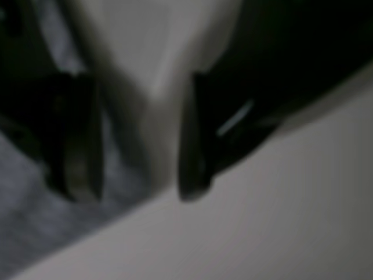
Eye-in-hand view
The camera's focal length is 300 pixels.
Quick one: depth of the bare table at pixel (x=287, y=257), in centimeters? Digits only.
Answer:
15
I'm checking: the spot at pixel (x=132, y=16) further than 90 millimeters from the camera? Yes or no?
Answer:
yes
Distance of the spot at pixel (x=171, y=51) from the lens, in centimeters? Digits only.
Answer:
14
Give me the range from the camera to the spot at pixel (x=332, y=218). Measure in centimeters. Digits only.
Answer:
15
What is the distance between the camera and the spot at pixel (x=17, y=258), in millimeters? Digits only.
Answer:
134
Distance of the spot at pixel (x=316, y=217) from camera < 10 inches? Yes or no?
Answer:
yes
